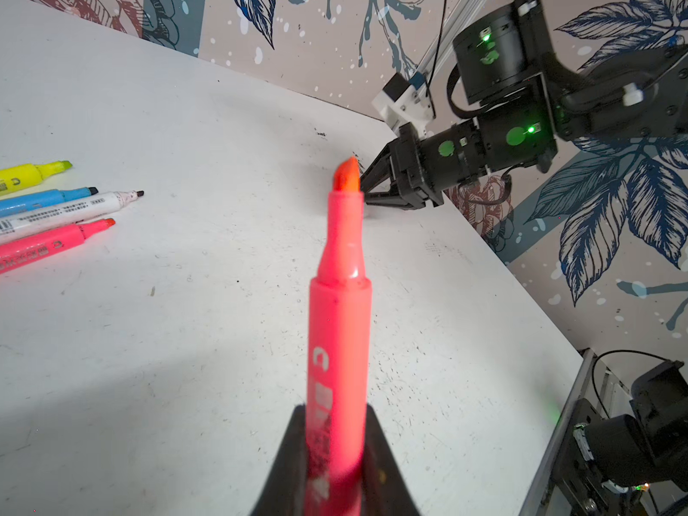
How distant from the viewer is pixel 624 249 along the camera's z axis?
22.64 inches

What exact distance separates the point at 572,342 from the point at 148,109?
0.863 metres

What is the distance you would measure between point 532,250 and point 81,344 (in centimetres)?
78.5

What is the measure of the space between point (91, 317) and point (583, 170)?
0.795 meters

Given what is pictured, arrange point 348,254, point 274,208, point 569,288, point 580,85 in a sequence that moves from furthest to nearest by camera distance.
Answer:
point 569,288
point 274,208
point 580,85
point 348,254

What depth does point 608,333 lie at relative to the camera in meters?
0.610

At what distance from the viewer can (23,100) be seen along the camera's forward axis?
251 millimetres

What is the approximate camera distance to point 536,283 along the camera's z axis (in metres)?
0.686

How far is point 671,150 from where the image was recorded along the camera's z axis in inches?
20.36

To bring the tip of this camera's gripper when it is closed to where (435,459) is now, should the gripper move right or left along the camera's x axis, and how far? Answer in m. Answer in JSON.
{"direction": "right", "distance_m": 0.087}

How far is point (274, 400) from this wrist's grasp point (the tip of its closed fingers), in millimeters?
146

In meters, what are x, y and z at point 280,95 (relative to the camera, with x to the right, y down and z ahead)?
(-0.128, -0.302, 0.565)

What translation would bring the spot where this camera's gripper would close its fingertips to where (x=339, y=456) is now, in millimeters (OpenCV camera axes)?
(4, -7, -29)

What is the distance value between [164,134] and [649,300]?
0.832 metres

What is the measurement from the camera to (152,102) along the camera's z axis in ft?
1.136

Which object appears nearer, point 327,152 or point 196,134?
point 196,134

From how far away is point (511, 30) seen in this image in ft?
0.823

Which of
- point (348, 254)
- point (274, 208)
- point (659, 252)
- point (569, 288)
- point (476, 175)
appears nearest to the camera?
point (348, 254)

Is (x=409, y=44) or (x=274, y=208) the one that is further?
(x=409, y=44)

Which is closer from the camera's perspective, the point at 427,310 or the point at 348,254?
the point at 348,254

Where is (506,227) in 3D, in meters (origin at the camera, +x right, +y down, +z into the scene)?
(0.389, -0.069, 0.718)

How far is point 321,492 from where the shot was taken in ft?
0.209

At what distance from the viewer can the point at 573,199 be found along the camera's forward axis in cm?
62.0

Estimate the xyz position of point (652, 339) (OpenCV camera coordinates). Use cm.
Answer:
(56.9, 14.1, 56.7)

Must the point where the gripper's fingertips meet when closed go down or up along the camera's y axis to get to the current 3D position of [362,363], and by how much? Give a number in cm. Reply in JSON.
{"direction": "up", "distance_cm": 2.6}

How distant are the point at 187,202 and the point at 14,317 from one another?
6.02 inches

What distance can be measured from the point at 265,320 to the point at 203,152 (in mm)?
217
